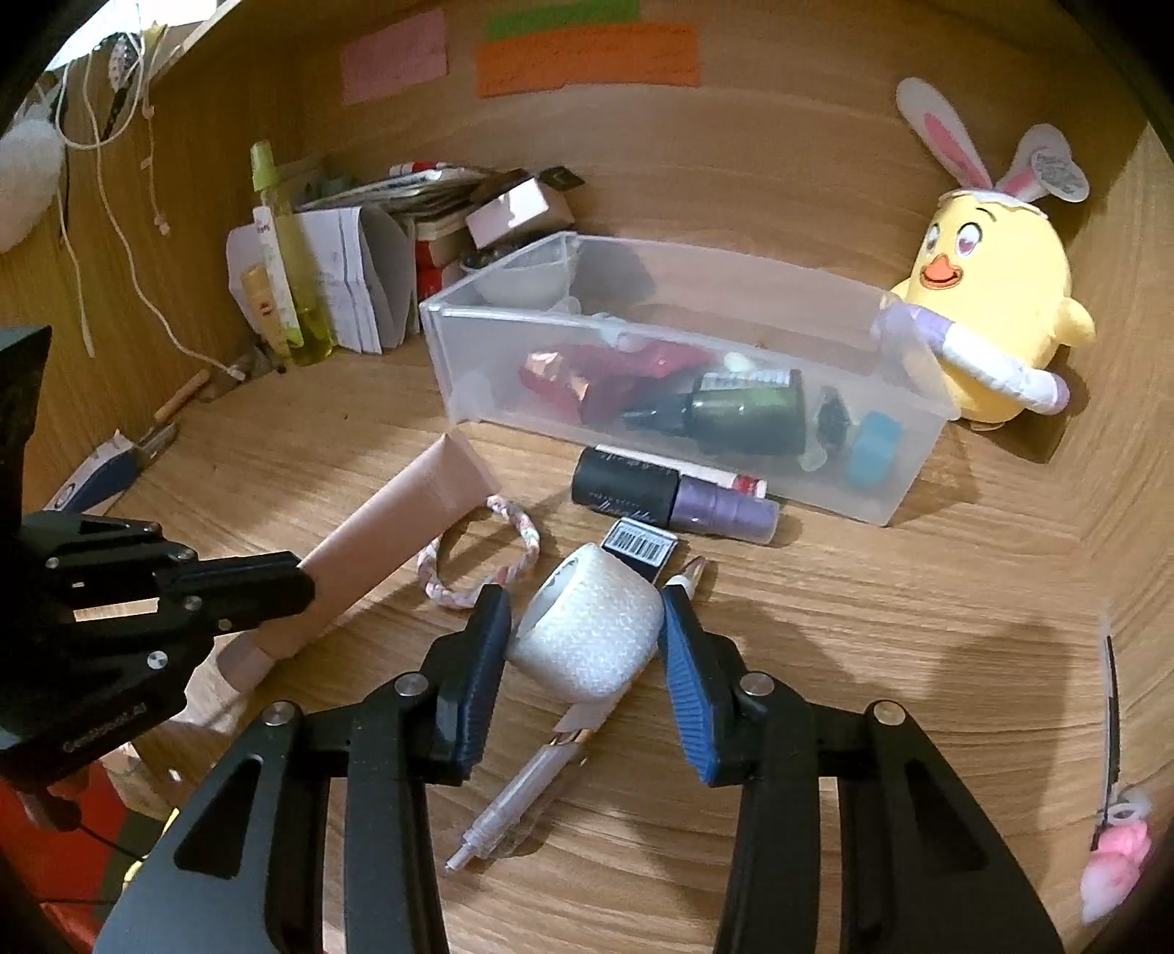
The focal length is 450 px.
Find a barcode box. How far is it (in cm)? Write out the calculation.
Position in the image: (638, 547)
Edge pixels: (612, 525), (670, 564)
Size in the image = sqrt((670 - 612)^2 + (564 - 525)^2) = 70 px
Actual size: about 3.0 cm
Distance from the camera = focal length * actual size / size in the image = 450 * 3.0 / 70 = 19.3 cm
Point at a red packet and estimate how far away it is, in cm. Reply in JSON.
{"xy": [587, 374], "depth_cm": 20.6}
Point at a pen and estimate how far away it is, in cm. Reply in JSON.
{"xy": [529, 778], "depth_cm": 11.5}
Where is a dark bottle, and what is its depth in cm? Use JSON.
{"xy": [742, 410], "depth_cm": 18.4}
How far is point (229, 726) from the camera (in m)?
0.126
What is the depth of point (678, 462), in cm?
20.8
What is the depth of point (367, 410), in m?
0.286
